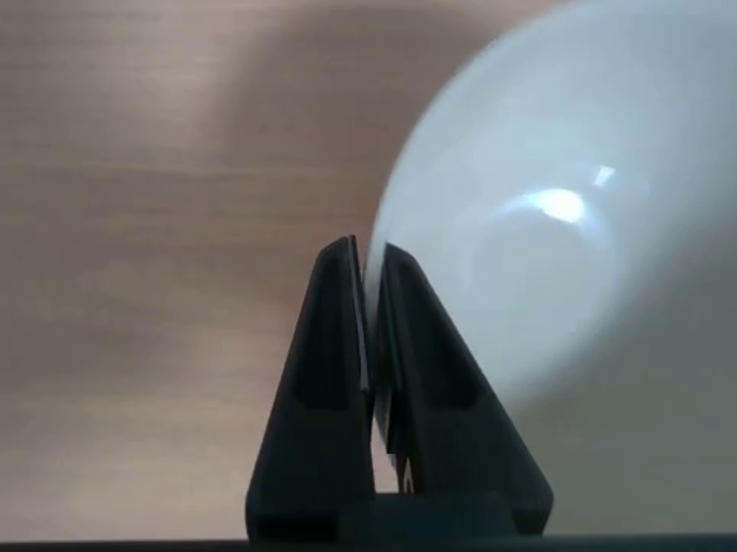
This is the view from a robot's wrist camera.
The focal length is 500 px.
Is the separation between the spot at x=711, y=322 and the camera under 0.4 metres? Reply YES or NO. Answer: YES.
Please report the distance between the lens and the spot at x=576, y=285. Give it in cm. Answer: 17.8
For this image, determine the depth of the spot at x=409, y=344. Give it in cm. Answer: 8.9
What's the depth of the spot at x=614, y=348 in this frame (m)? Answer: 0.178
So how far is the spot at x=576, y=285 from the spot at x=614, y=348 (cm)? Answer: 2.5
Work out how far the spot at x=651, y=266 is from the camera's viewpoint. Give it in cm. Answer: 17.5
